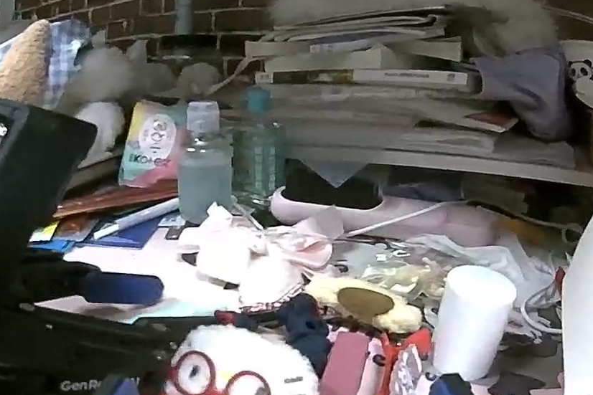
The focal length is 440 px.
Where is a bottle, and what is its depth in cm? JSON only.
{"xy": [207, 154], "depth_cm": 36.0}
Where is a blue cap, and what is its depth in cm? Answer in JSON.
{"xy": [255, 99], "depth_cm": 38.1}
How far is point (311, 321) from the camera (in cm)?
22.8
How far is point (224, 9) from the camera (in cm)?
76.9
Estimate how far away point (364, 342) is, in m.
0.222
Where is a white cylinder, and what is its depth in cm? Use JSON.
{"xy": [479, 296], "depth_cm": 20.5}
